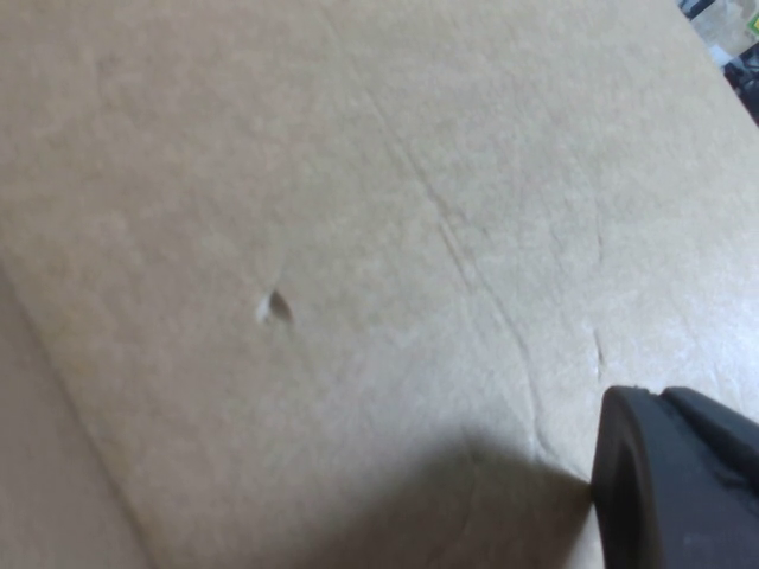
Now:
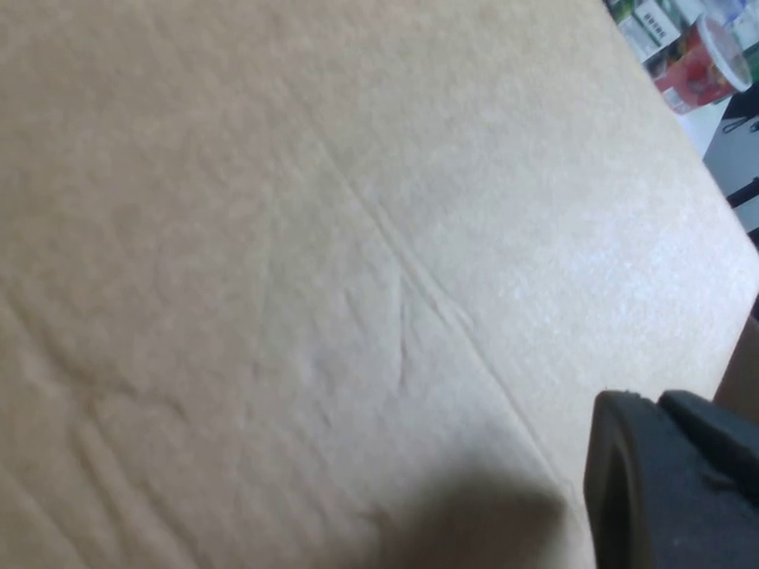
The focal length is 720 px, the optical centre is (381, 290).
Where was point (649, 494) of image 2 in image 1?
on the gripper
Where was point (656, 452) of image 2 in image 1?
on the gripper
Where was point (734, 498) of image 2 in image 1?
on the gripper
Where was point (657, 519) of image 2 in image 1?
on the gripper
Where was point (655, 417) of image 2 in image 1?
on the gripper
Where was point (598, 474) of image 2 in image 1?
on the gripper
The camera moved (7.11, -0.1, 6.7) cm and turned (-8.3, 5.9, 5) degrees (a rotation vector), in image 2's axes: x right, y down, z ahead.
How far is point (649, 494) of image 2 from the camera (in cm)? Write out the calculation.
Match in image 1: it moves with the camera, so can't triangulate
Depth ≈ 8.2 cm
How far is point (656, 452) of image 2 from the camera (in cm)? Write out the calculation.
Match in image 1: it moves with the camera, so can't triangulate
Depth ≈ 9.3 cm
